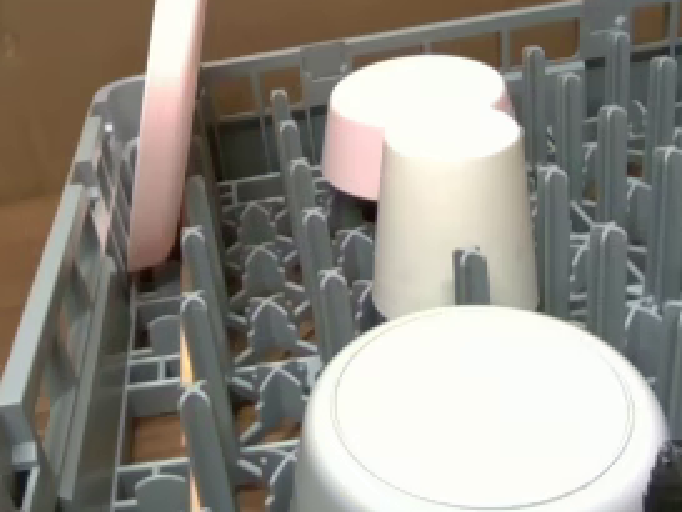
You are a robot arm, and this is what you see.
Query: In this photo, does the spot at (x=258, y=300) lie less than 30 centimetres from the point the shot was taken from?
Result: No
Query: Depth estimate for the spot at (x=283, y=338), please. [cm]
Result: 40.0 centimetres
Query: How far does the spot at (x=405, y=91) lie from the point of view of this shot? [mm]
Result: 455 millimetres
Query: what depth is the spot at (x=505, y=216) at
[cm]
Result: 34.0 centimetres
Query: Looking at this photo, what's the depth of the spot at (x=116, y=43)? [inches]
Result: 22.3 inches
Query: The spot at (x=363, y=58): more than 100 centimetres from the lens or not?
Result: No
